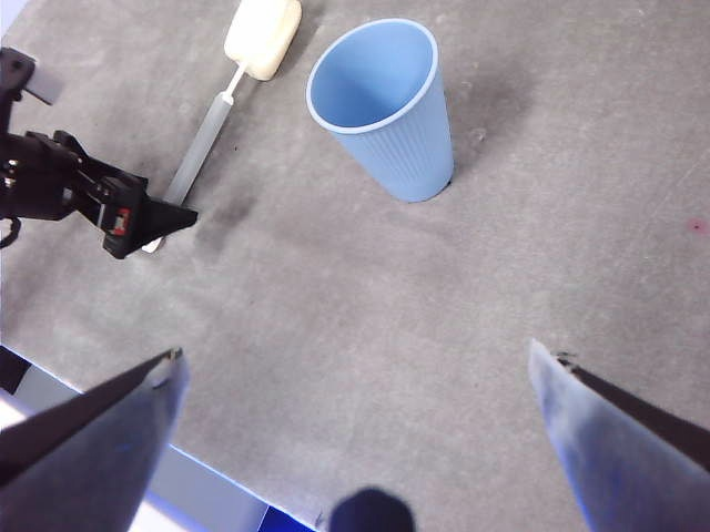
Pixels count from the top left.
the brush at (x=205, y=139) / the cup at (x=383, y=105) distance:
20 cm
